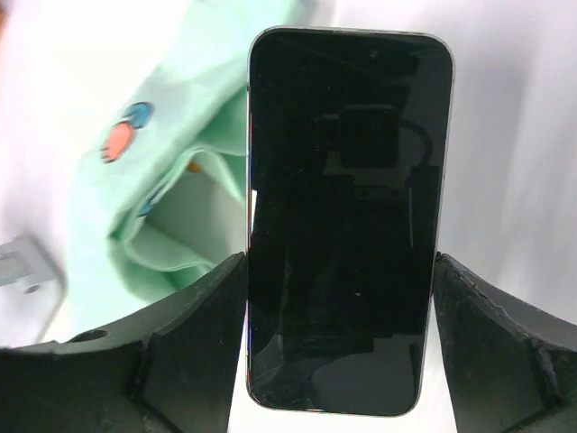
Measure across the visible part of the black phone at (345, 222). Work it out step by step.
True size ≈ 6.6 cm
Edge pixels: (248, 217), (437, 227)
Size in the image = √((437 - 248)² + (227 - 217)²) = 189 px
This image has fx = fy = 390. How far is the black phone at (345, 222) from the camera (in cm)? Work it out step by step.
Distance = focal length × true size / size in the image = 390 × 6.6 / 189 = 13.6 cm
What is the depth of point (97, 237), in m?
0.18
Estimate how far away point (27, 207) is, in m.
0.32
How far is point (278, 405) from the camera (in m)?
0.15
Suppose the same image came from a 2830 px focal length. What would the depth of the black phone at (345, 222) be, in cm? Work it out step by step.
Distance = focal length × true size / size in the image = 2830 × 6.6 / 189 = 98.8 cm
